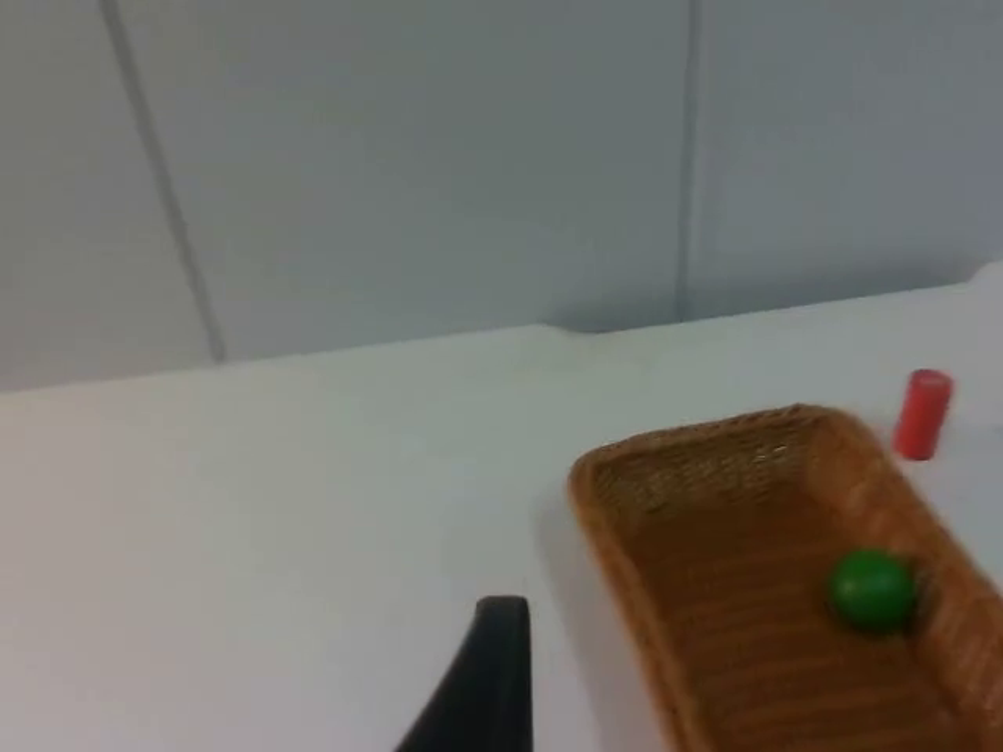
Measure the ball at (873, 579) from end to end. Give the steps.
Real size ≈ 4.6 cm
Edges: (873, 549), (873, 633)
Size in pixels = 633 - 549 = 84 px
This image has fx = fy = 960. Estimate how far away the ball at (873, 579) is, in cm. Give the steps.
Distance from the camera = focal length × real size / size in pixels = 960 × 4.6 / 84 = 52.6 cm
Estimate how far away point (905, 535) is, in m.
0.556
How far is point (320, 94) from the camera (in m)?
0.695
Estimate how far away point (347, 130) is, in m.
0.716
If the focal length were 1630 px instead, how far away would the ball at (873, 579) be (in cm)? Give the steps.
Distance from the camera = focal length × real size / size in pixels = 1630 × 4.6 / 84 = 89.3 cm
